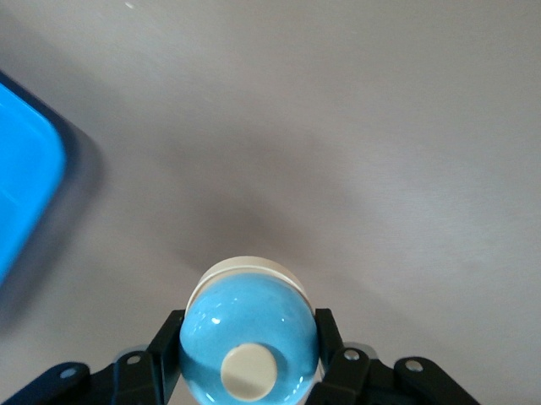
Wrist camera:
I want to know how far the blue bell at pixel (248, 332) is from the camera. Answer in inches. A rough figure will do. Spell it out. five inches
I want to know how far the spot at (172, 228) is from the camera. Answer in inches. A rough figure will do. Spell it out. ten inches
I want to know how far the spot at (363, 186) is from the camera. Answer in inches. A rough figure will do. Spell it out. ten inches
